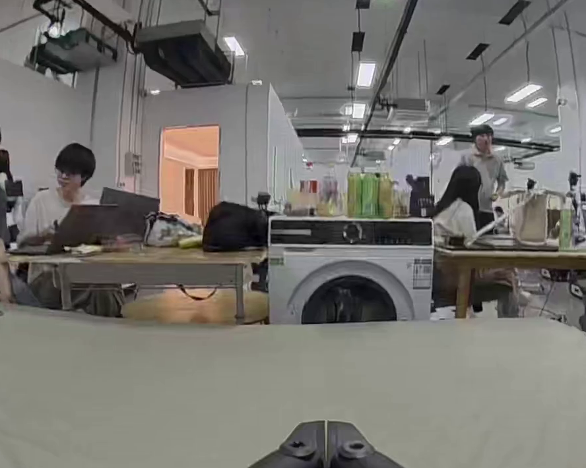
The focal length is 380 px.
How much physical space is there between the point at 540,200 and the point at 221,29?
738.9 centimetres

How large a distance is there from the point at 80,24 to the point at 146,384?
19.389 ft

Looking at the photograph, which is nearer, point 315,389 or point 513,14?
point 315,389

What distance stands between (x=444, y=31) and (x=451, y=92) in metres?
1.61

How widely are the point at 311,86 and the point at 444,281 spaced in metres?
7.62

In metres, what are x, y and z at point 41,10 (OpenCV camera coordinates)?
(-3.385, -3.004, 3.734)

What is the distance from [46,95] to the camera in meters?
4.77

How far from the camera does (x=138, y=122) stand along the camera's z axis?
613.9 centimetres

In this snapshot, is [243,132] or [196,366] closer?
[196,366]

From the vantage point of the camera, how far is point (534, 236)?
1215 mm

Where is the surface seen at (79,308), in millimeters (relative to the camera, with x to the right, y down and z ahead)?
(-968, 319, 1504)

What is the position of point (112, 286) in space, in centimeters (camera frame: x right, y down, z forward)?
(-86.9, 23.8, 166.6)

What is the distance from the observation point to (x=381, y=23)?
6.87m

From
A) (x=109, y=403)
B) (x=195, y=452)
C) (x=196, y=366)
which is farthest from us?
(x=196, y=366)

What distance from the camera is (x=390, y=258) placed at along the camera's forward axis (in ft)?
4.13

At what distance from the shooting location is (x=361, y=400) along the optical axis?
0.53 meters

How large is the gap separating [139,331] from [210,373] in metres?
0.36

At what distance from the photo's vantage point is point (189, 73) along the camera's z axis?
5.54m

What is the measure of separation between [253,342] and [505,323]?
700 mm

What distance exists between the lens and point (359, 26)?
6.99 m

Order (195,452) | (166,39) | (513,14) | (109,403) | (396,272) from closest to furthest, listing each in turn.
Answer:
1. (195,452)
2. (109,403)
3. (396,272)
4. (166,39)
5. (513,14)

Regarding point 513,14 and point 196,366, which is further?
point 513,14

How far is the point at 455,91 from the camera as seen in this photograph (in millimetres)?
8046
